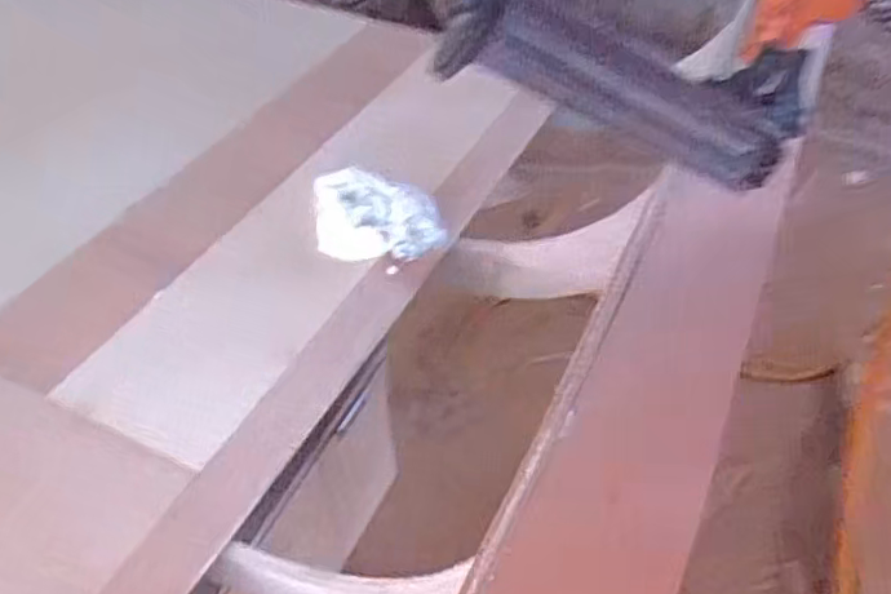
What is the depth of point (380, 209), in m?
0.764
